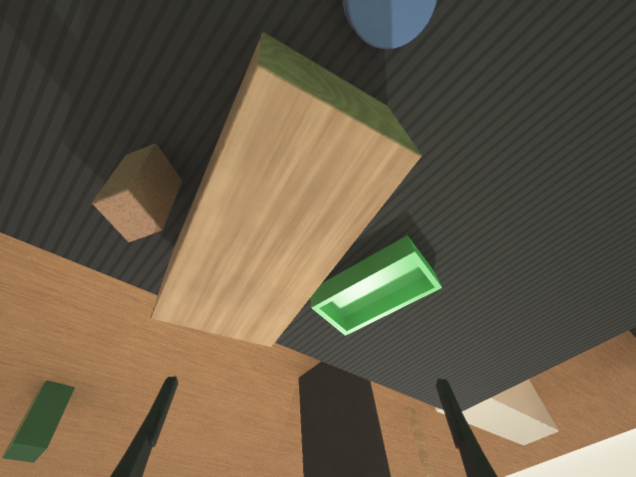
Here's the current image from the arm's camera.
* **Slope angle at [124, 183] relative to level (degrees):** 90
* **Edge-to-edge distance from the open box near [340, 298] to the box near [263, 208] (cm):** 4.4
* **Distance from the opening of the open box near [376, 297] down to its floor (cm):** 1.9
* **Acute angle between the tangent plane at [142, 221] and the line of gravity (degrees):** 90
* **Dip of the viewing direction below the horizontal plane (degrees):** 50
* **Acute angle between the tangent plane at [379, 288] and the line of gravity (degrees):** 90
